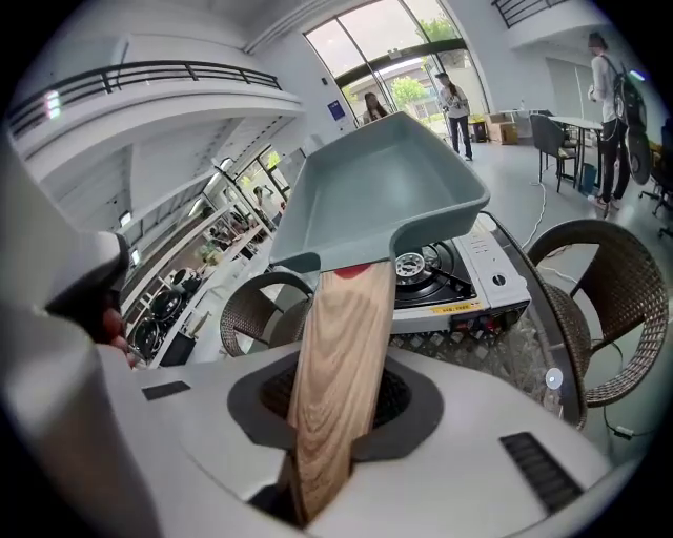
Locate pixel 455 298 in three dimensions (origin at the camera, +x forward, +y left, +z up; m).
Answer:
(0.230, -0.196, -0.055)

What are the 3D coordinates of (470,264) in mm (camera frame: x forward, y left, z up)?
(256, -253, 3)

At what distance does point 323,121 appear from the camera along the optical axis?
3286 mm

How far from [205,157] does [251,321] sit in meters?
4.250

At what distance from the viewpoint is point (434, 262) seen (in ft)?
1.032

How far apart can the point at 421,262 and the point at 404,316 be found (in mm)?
137

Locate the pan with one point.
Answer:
(389, 189)

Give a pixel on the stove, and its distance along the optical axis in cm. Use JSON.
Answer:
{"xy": [467, 276], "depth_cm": 24.4}

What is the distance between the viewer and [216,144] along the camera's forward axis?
243.4 centimetres

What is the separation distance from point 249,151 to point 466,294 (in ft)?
20.766

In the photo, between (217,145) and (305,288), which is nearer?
(305,288)

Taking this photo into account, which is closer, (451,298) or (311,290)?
(451,298)

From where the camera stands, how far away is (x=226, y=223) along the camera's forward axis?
197.5 cm

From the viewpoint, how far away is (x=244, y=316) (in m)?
0.822

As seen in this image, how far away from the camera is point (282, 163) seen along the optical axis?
13.201ft

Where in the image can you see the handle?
[338, 357]

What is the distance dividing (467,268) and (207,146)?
4.477 m

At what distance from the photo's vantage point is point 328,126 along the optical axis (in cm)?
335.7

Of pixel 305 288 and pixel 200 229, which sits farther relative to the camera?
pixel 200 229

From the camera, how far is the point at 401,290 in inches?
12.06
